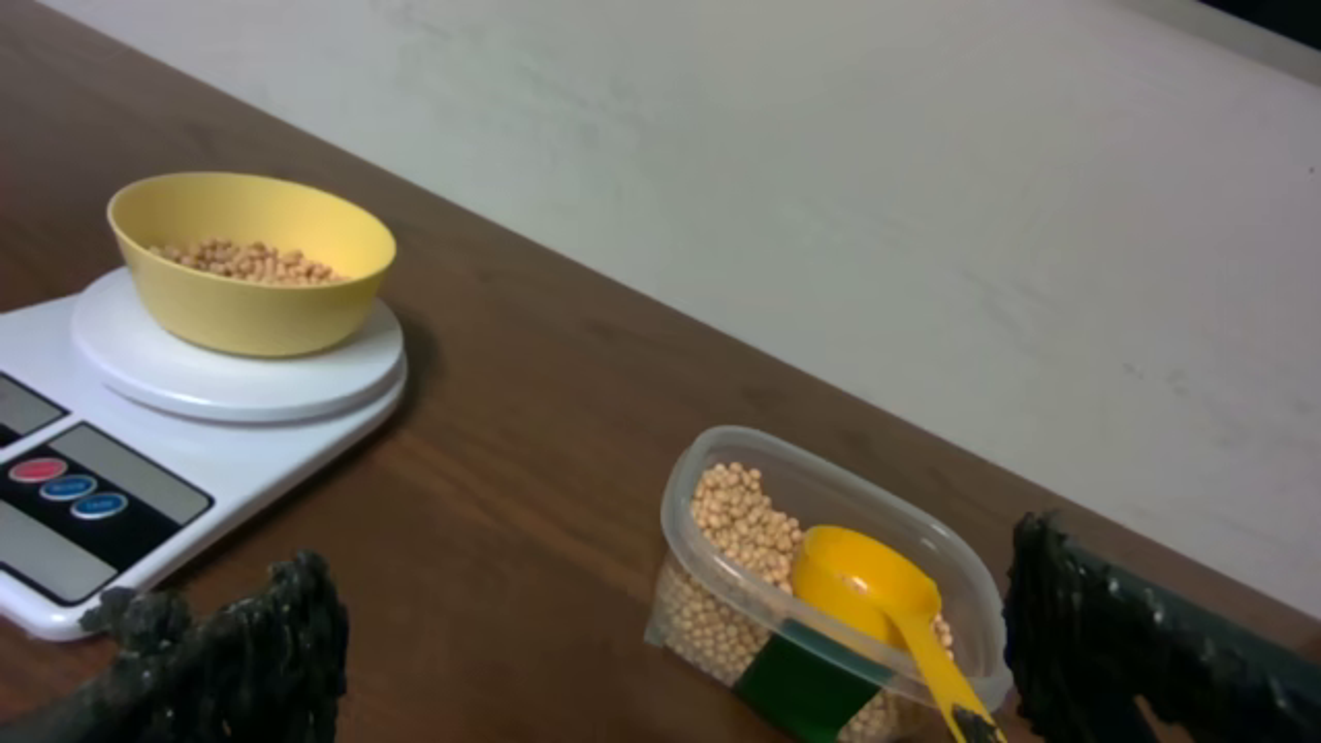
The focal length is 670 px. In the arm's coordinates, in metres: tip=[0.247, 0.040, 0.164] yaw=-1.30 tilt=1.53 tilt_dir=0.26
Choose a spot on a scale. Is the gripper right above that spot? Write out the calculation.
Scale: at (124, 432)
Going straight down, the gripper lands: below the picture
Offset right in the picture: about -0.174 m
Offset up in the picture: about 0.155 m
Picture right, in the arm's axes = (cos(yaw), sin(yaw)) = (cos(-1.30), sin(-1.30)) = (0.267, -0.964)
Picture up, in the arm's axes = (-sin(yaw), cos(yaw)) = (0.964, 0.267)
Move = offset right * picture right + offset up * picture up = -0.174 * (0.267, -0.964) + 0.155 * (0.964, 0.267) = (0.103, 0.209) m
Target = tip + move = (0.247, 0.040) + (0.103, 0.209) = (0.350, 0.249) m
Distance to move = sqrt(0.103^2 + 0.209^2) = 0.233 m
Lined up (within 0.02 m)? 0.233 >= 0.02, so no
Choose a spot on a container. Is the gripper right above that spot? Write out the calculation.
Container: at (781, 677)
Going straight down, the gripper lands: below the picture
Offset right in the picture: about 0.104 m
Offset up in the picture: about 0.113 m
Picture right, in the arm's axes = (cos(yaw), sin(yaw)) = (cos(-1.30), sin(-1.30)) = (0.267, -0.964)
Picture up, in the arm's axes = (-sin(yaw), cos(yaw)) = (0.964, 0.267)
Move = offset right * picture right + offset up * picture up = 0.104 * (0.267, -0.964) + 0.113 * (0.964, 0.267) = (0.137, -0.070) m
Target = tip + move = (0.247, 0.040) + (0.137, -0.070) = (0.384, -0.030) m
Distance to move = sqrt(0.137^2 + (-0.070)^2) = 0.154 m
Lined up (within 0.02 m)? 0.154 >= 0.02, so no
